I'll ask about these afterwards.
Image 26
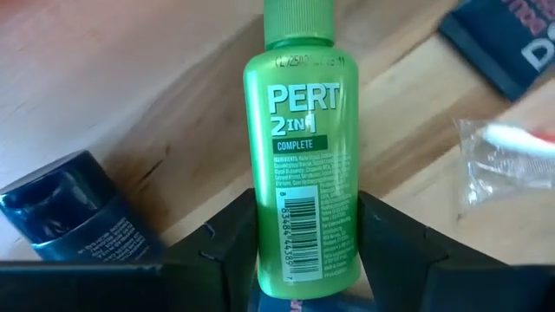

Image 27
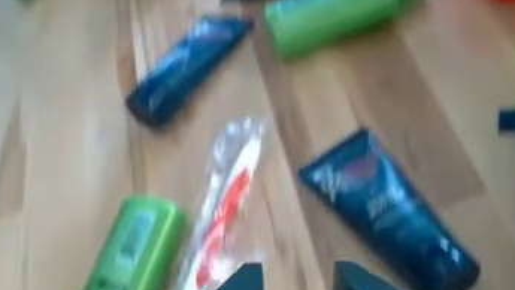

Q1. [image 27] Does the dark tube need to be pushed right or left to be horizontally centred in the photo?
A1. left

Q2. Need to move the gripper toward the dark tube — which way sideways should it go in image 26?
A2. left

